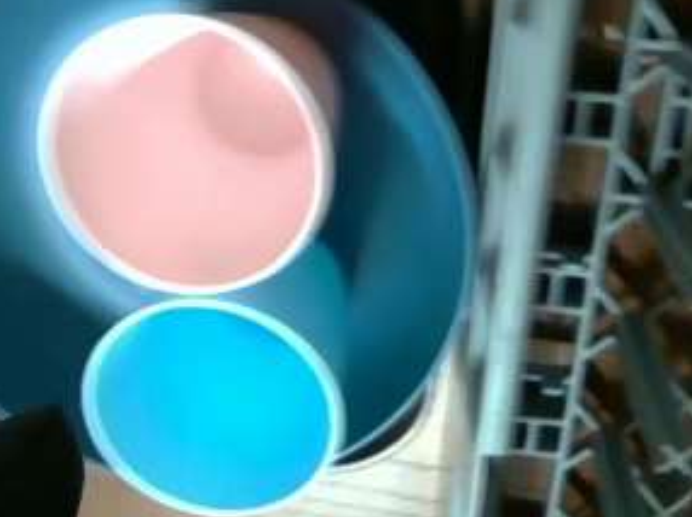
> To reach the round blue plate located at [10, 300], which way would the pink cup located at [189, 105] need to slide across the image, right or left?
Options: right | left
left
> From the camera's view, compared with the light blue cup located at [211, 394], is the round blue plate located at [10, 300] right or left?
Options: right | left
left
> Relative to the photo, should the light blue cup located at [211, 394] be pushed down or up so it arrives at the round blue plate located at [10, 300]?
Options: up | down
up
